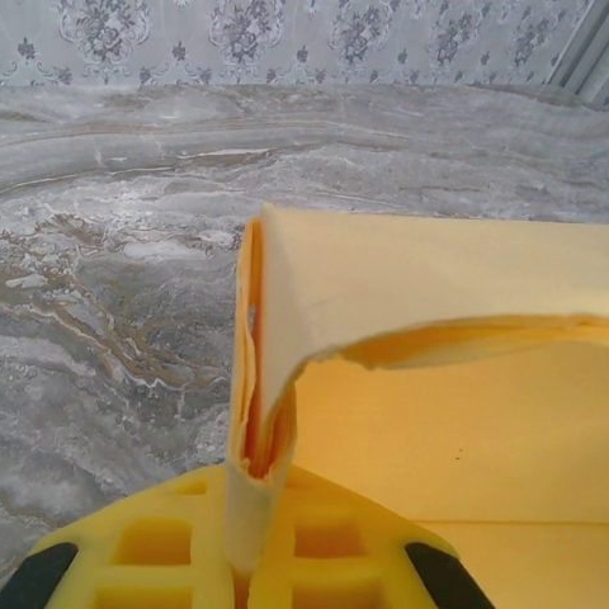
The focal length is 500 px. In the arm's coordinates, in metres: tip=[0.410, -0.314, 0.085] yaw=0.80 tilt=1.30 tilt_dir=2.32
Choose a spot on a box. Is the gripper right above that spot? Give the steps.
Box: at (429, 292)
Spot straight below the gripper: (239, 492)
Error right in the image ≈ 0.013 m
Error up in the image ≈ -0.001 m
Image right, in the arm's axes = (cos(yaw), sin(yaw)) = (cos(0.80), sin(0.80)) = (0.697, 0.717)
Image up, in the arm's axes = (-sin(yaw), cos(yaw)) = (-0.717, 0.697)
Move = error right × image right + error up × image up = 0.013 × (0.697, 0.717) + (-0.001) × (-0.717, 0.697) = (0.010, 0.009) m
Target = tip + move = (0.410, -0.314) + (0.010, 0.009) = (0.420, -0.305) m
Distance to move = √(0.010² + 0.009²) = 0.013 m
Lined up (within 0.02 m)? 0.013 < 0.02, so yes
